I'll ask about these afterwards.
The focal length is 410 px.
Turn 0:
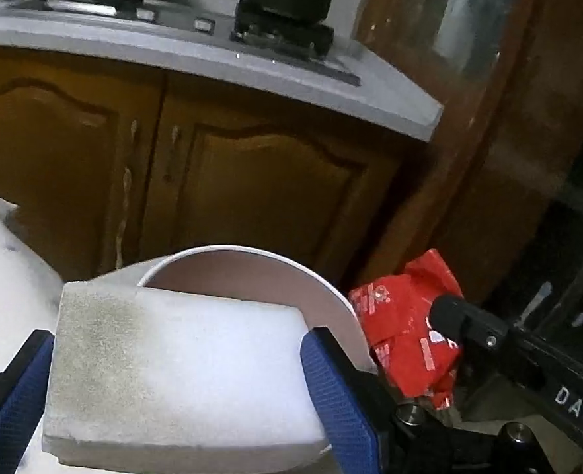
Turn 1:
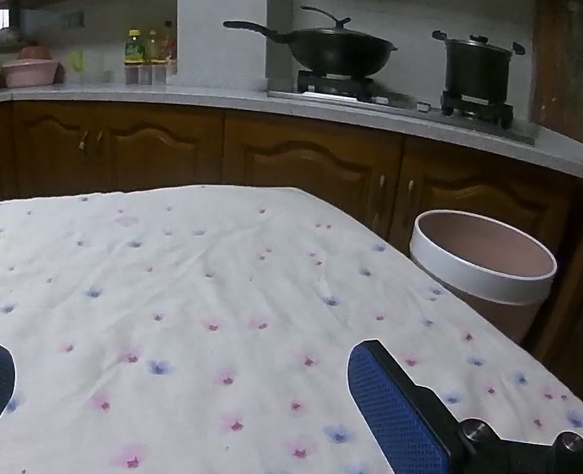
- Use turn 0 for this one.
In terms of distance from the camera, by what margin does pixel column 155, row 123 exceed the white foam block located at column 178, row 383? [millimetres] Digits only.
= 539
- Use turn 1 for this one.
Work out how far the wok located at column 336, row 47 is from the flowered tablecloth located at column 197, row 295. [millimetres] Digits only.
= 950
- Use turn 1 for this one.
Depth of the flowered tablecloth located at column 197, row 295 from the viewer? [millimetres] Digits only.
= 327
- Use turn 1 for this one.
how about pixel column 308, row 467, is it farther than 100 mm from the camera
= yes
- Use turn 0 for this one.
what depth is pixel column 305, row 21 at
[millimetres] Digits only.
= 812
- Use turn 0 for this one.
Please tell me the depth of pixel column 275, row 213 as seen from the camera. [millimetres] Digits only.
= 786
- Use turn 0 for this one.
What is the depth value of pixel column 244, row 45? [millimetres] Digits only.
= 660
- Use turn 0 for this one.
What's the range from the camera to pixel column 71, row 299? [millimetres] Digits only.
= 104
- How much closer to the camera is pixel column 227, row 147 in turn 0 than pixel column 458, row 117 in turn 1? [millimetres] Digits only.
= 326
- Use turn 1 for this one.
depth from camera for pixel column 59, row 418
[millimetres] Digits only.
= 183
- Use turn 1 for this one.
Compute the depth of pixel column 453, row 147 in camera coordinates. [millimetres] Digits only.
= 864
